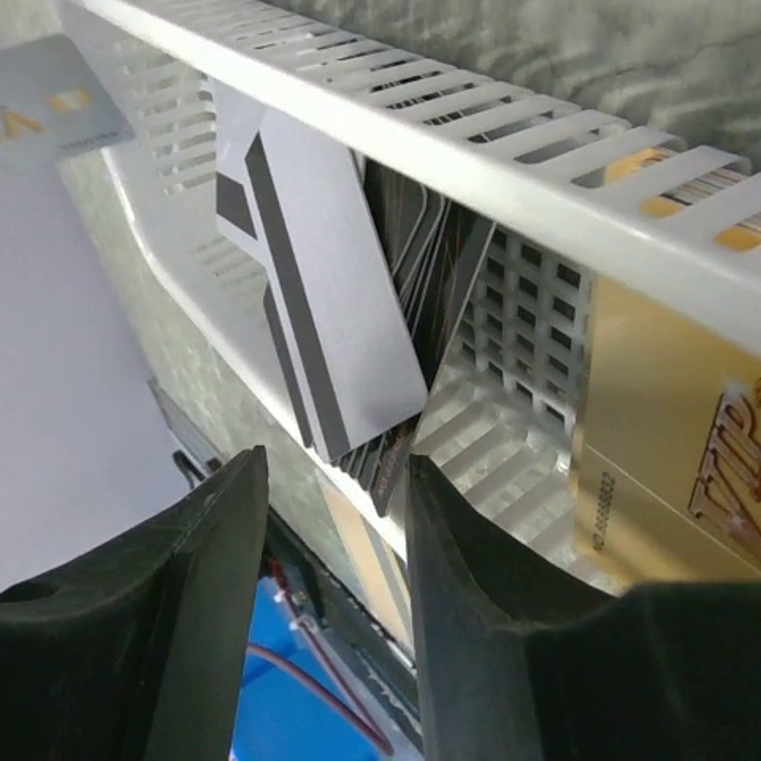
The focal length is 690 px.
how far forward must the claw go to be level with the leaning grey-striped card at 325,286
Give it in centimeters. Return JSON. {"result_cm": 3.5}
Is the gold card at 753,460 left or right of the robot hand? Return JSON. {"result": "right"}
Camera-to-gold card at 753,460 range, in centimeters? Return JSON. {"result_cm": 9.4}
